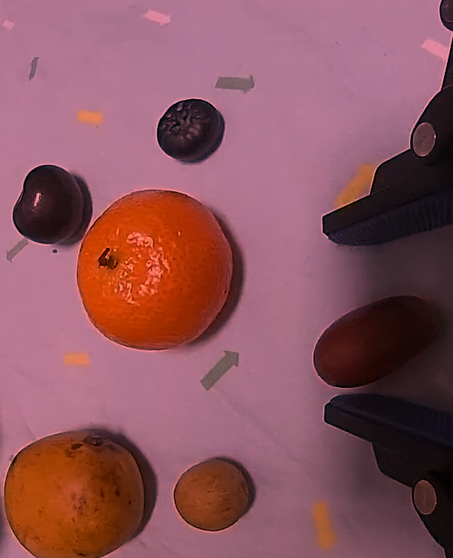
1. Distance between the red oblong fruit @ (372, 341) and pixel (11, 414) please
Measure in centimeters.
About 16.1cm.
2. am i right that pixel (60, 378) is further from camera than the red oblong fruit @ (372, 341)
Yes
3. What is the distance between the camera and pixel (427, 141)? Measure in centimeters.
Estimated at 7.8cm.
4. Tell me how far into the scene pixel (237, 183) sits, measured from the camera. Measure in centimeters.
Roughly 14.4cm.
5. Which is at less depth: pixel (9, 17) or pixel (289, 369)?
Pixel (289, 369).
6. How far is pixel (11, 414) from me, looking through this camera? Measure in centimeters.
The depth is 18.8cm.
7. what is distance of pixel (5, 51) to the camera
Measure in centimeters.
I'd say 21.1cm.
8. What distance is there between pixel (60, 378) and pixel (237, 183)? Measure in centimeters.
They're about 10.2cm apart.
